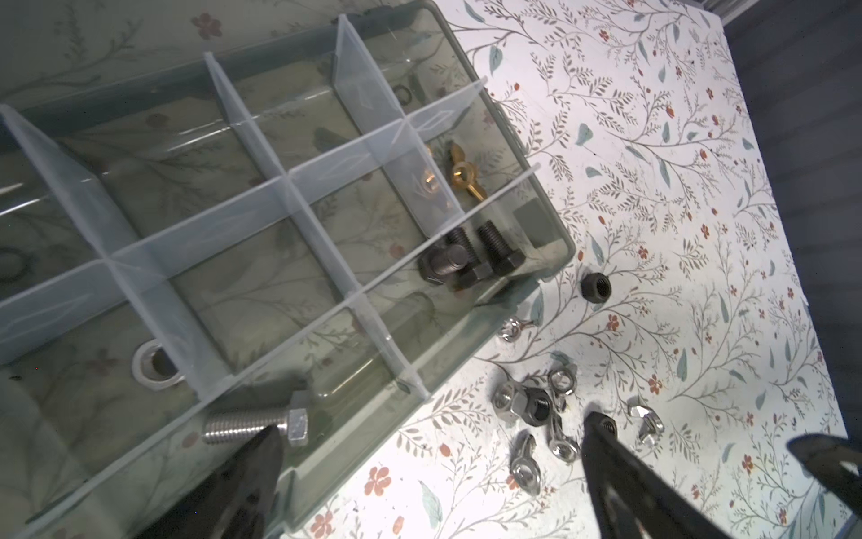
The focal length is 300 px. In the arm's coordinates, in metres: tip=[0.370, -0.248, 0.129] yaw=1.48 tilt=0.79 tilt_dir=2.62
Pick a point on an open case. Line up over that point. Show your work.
Open case: at (551, 243)
Spot straight below the gripper: (365, 392)
Offset right in the picture ≈ 0.129 m
Offset up in the picture ≈ 0.097 m
Picture right, in the arm's axes = (cos(yaw), sin(yaw)) = (cos(1.48), sin(1.48)) = (0.091, 0.996)
Picture up, in the arm's axes = (-sin(yaw), cos(yaw)) = (-0.996, 0.091)
Move = offset right · picture right + offset up · picture up = 0.129 · (0.091, 0.996) + 0.097 · (-0.996, 0.091) = (-0.085, 0.137) m
Target = tip + move = (0.370, -0.248) + (-0.085, 0.137) = (0.285, -0.111) m
Distance to move = √((-0.085)² + 0.137²) = 0.161 m
Already lined up (within 0.02 m)? 0.161 ≥ 0.02, so no
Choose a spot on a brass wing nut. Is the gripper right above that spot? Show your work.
Brass wing nut: at (461, 175)
Spot straight below the gripper: (365, 392)
Offset right in the picture ≈ 0.065 m
Offset up in the picture ≈ 0.147 m
Picture right, in the arm's axes = (cos(yaw), sin(yaw)) = (cos(1.48), sin(1.48)) = (0.091, 0.996)
Picture up, in the arm's axes = (-sin(yaw), cos(yaw)) = (-0.996, 0.091)
Move = offset right · picture right + offset up · picture up = 0.065 · (0.091, 0.996) + 0.147 · (-0.996, 0.091) = (-0.140, 0.078) m
Target = tip + move = (0.370, -0.248) + (-0.140, 0.078) = (0.230, -0.170) m
Distance to move = √((-0.140)² + 0.078²) = 0.160 m
Lined up (within 0.02 m)? 0.160 ≥ 0.02, so no
